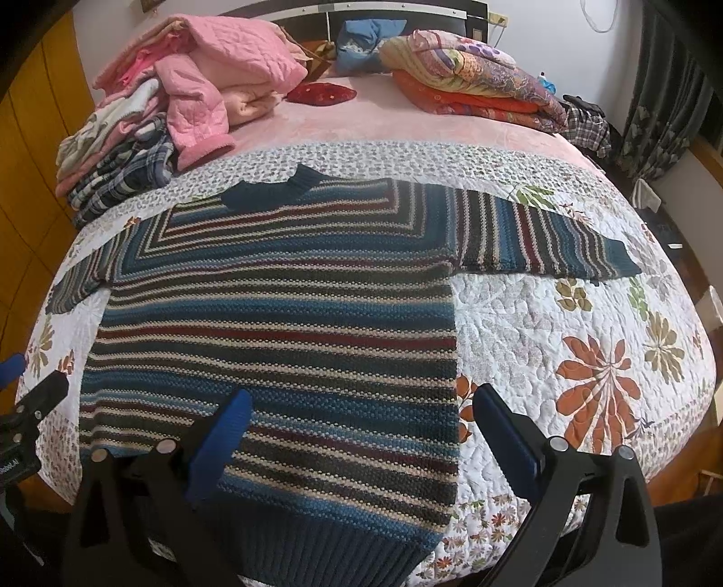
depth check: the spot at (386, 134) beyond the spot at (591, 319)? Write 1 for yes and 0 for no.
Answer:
1
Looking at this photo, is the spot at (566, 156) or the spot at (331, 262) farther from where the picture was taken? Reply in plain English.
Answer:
Of the spot at (566, 156) and the spot at (331, 262), the more remote from the camera is the spot at (566, 156).
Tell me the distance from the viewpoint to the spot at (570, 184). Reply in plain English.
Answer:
The scene depth at the spot at (570, 184) is 44.4 cm.
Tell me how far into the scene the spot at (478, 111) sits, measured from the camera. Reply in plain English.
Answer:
The camera's distance to the spot at (478, 111) comes out to 62.6 cm.
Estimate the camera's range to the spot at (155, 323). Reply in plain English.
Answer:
Looking through the camera, the spot at (155, 323) is about 28.8 cm away.
